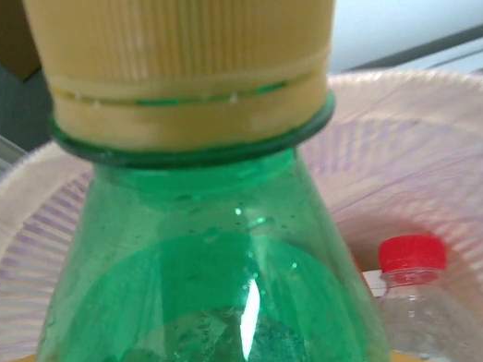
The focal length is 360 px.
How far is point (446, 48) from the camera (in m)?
0.440
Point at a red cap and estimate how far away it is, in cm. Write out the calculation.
Pixel: (412, 251)
Endpoints: (411, 234), (413, 267)
Size in the image = √((413 − 411)² + (267 − 234)²) = 33 px
Physical size ≈ 1.7 cm
Distance = focal length × physical size ÷ size in the image = 360 × 1.7 ÷ 33 = 18.5 cm
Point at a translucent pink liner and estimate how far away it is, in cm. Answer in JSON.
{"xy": [448, 149], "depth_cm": 12.5}
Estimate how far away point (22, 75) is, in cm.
172.4
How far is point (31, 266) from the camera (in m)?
0.165
